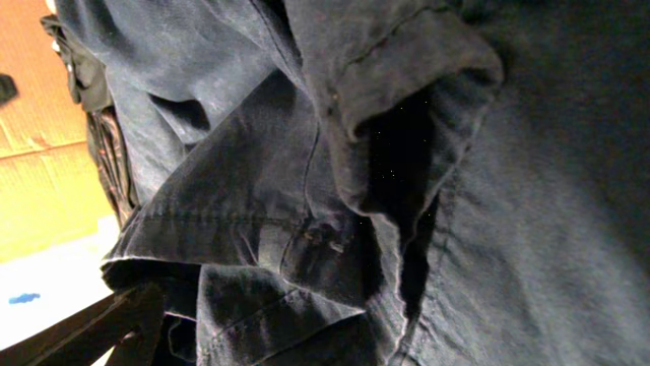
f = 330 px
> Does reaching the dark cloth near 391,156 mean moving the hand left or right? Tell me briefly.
Right for the dark cloth near 391,156.
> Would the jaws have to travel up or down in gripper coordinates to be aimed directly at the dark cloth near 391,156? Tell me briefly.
It's up in the gripper's frame.
